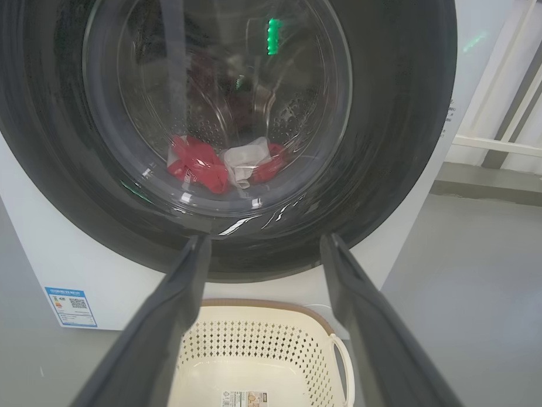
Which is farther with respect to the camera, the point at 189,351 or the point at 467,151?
the point at 467,151

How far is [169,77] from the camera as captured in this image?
390 millimetres

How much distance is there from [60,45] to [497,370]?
3.105 ft

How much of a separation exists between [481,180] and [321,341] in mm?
1340

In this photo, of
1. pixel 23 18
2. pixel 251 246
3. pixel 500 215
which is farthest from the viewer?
pixel 500 215

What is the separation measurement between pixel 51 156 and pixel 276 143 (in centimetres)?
30.1

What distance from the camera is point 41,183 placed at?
1.091 feet

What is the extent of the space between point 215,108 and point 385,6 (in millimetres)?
255

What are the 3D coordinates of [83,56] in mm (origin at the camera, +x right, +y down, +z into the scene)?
(-203, -160, 303)

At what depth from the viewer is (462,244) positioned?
39.80 inches

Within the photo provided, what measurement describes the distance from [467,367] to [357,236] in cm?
50.0

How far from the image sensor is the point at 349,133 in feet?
1.109

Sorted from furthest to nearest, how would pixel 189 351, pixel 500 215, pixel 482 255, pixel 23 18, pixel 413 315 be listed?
pixel 500 215
pixel 482 255
pixel 413 315
pixel 189 351
pixel 23 18

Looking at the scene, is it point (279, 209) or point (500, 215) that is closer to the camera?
point (279, 209)

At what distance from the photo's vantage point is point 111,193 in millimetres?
359

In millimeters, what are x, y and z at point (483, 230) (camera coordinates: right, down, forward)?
(841, 109, 1115)

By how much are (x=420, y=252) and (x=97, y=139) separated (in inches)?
37.56

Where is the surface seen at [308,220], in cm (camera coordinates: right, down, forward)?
(5.0, 2.4, 37.8)

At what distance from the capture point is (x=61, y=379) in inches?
18.57

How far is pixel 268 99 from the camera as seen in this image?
16.18 inches

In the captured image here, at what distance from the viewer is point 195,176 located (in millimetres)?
446

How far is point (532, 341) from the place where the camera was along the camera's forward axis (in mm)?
677

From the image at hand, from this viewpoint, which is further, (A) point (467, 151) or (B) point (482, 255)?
(A) point (467, 151)
